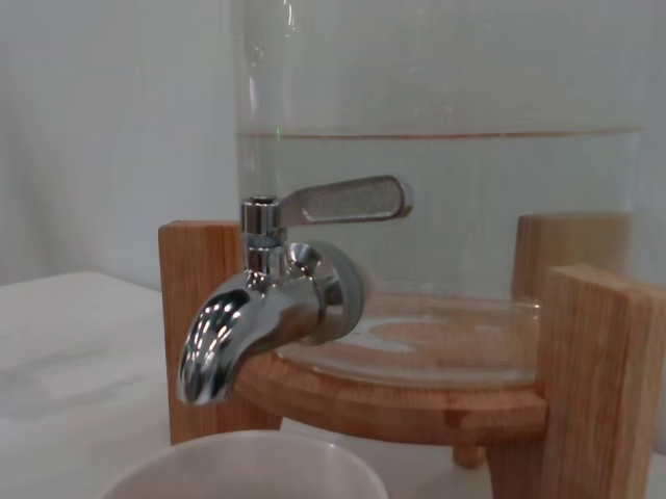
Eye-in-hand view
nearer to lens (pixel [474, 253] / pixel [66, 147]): Pixel [474, 253].
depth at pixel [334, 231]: 193 mm.
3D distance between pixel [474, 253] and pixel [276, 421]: 124 mm.
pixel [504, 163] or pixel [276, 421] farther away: Pixel [276, 421].
